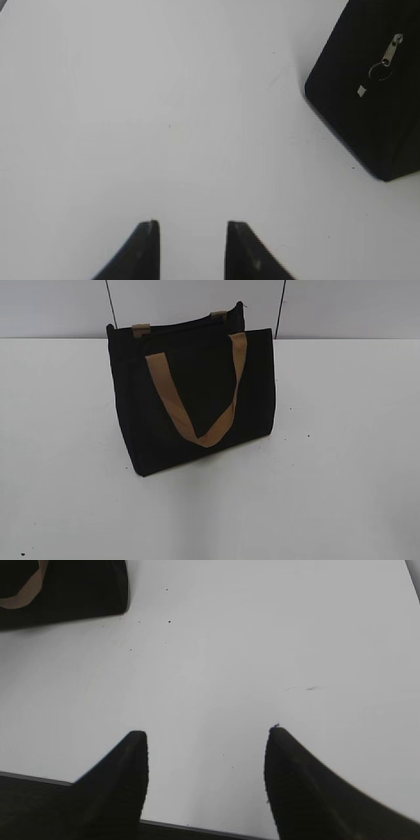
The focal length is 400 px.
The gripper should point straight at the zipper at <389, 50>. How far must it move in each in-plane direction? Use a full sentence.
Aiming the tool tip at the zipper at <389, 50> without moving forward requires 7.4 in right and 0.9 in up.
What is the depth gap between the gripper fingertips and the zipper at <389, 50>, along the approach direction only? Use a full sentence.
Measured along the approach axis, the fingertips are short of the zipper at <389, 50> by 11.3 in.
